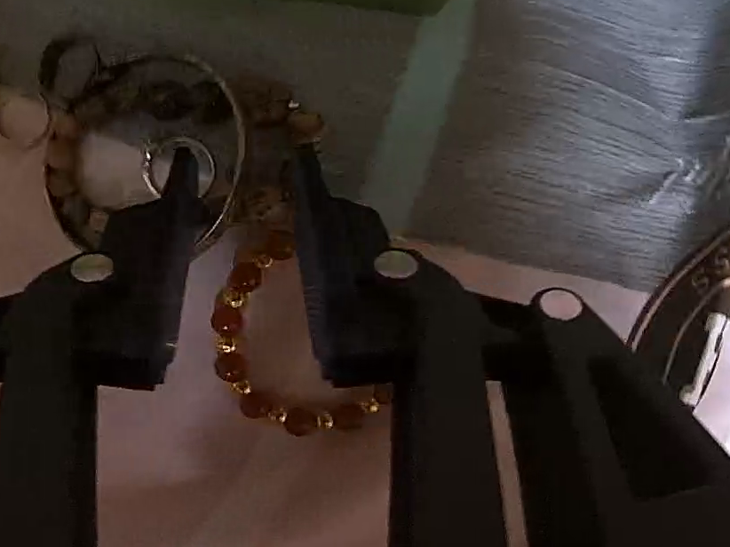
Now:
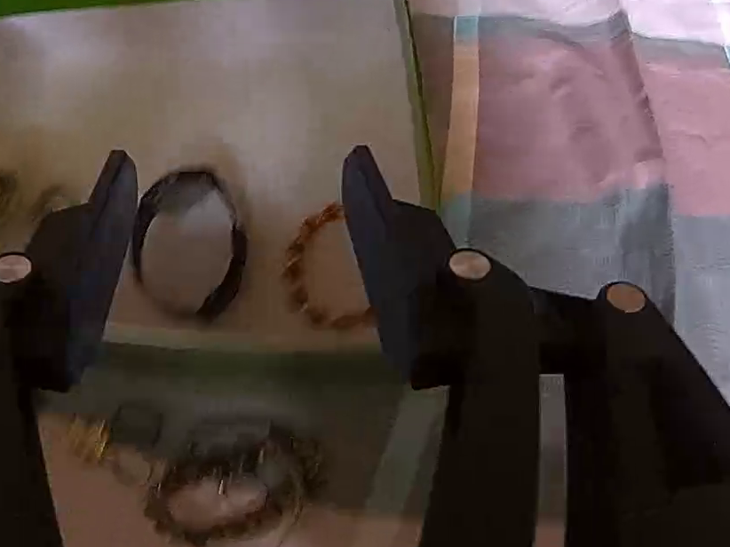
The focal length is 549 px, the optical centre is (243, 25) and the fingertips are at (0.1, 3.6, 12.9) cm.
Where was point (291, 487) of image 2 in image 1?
[236, 153]
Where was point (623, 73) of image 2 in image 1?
out of view
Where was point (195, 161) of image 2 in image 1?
out of view
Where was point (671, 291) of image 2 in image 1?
out of view
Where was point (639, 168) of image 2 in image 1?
out of view
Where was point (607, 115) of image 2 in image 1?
out of view
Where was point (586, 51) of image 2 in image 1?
out of view
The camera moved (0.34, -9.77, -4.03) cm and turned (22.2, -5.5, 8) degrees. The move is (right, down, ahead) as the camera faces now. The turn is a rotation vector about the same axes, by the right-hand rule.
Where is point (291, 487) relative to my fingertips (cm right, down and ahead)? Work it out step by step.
Match in image 1: (236, 153)
Lens distortion: too large to triangulate
Depth by eye: about 16.1 cm
Right of the camera: about 1.9 cm
Down from the camera: about 18.5 cm
Offset = (right, down, depth) - fingertips = (1.9, 18.5, 16.1) - (0.1, 3.6, 12.9) = (1.8, 14.9, 3.2) cm
Between the fingers? no
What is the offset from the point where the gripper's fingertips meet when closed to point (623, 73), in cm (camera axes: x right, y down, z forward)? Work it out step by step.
Match in image 1: out of view, so can't triangulate
Depth by eye: about 25.0 cm
Right of the camera: about 21.1 cm
Down from the camera: about 2.7 cm
Offset = (right, down, depth) - fingertips = (21.1, 2.7, 25.0) - (0.1, 3.6, 12.9) = (21.0, -0.9, 12.1) cm
Between the fingers? no
